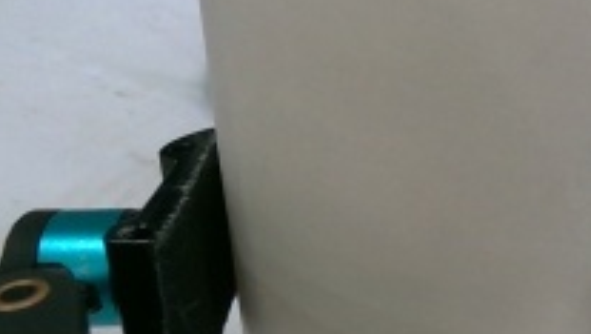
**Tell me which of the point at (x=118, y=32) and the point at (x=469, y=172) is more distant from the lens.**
the point at (x=118, y=32)

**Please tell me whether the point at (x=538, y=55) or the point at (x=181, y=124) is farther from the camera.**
the point at (x=181, y=124)

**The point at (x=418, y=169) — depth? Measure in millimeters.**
68 millimeters

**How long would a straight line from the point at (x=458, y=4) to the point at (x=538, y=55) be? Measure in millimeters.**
10 millimeters

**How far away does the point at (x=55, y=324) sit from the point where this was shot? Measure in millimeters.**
67 millimeters

